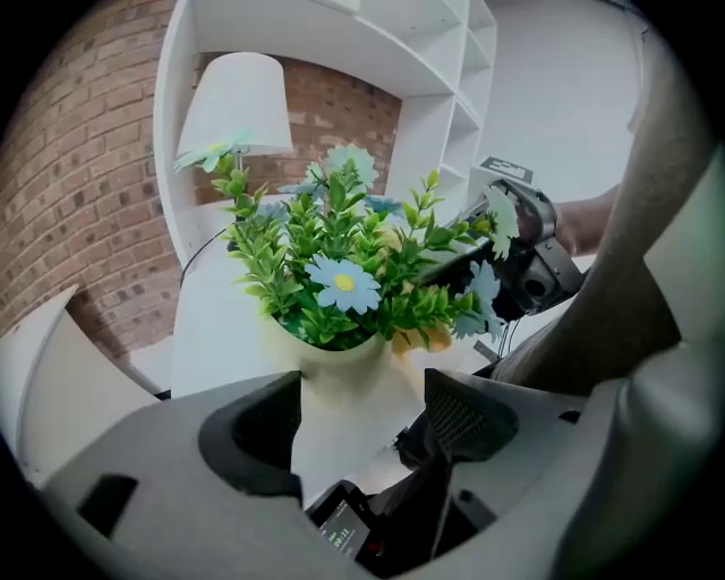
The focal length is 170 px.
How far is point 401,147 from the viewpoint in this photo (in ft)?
1.87

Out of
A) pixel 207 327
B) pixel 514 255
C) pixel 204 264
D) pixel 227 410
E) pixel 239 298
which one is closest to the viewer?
pixel 227 410

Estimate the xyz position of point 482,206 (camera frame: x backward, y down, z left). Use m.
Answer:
(-0.115, -0.067, -0.096)

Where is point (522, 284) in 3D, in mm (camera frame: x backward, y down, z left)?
(-123, -4, -145)

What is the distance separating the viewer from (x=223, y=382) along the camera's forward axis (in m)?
0.13

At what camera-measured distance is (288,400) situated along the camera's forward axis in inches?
2.68

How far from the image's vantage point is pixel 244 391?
5.1 centimetres

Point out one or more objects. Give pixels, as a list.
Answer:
- cloth (438, 340)
- cream flower pot (337, 383)

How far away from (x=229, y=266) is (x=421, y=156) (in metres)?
0.70

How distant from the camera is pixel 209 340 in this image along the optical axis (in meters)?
0.16

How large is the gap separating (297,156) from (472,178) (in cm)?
60.2

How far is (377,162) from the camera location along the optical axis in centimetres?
68.5

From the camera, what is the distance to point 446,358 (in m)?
0.20

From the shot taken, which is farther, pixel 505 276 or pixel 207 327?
pixel 207 327

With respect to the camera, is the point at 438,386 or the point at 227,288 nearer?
the point at 438,386

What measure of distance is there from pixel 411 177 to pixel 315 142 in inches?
15.10

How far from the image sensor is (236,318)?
198 mm

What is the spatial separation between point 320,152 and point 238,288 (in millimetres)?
578
